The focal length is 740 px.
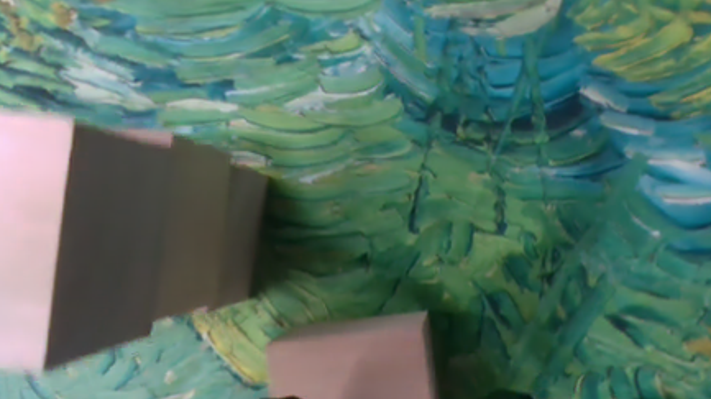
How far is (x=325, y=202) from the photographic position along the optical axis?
1.091ft

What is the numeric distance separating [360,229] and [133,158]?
14.6cm

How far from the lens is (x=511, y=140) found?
0.323m

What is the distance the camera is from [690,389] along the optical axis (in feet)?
1.006

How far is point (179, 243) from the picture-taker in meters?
0.239

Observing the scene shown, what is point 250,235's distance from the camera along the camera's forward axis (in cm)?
32.2

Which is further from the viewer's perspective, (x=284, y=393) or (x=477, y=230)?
(x=477, y=230)

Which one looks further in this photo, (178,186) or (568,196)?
(568,196)

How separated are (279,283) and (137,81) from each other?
0.113 metres

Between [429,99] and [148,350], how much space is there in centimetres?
16.9

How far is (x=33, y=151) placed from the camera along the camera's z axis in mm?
169

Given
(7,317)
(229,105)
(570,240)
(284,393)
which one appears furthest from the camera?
(229,105)

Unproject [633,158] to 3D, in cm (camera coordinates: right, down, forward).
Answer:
(12.0, -1.8, 31.5)

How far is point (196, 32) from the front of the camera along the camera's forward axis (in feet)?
1.131

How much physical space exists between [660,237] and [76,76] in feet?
0.892

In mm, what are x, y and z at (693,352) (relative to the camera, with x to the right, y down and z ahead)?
(144, 65, 307)

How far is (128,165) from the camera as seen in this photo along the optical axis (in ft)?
0.643

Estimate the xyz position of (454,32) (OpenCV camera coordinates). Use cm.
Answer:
(4.4, -7.5, 32.9)

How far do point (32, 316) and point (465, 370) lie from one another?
0.651 feet

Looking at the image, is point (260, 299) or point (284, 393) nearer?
point (284, 393)

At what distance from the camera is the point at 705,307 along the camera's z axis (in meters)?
0.307

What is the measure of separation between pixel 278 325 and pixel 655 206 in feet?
0.569

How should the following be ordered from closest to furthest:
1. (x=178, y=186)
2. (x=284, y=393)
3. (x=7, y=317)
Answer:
(x=7, y=317) → (x=178, y=186) → (x=284, y=393)
